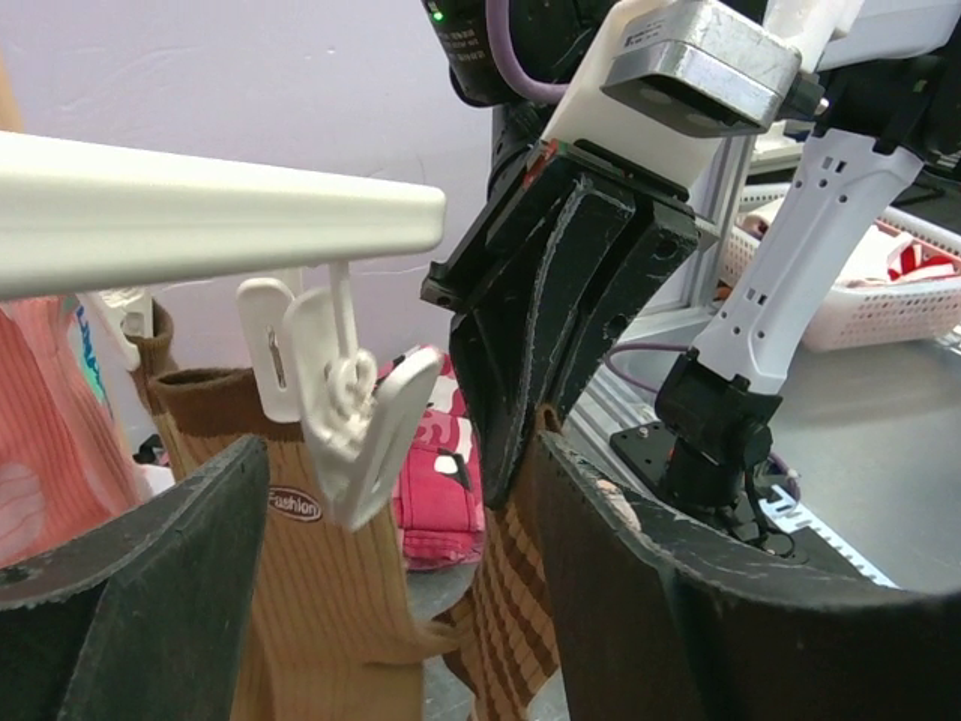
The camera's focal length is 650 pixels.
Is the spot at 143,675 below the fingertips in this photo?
yes
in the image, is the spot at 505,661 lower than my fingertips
yes
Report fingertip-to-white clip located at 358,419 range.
3.1 cm
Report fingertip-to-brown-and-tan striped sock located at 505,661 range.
15.1 cm
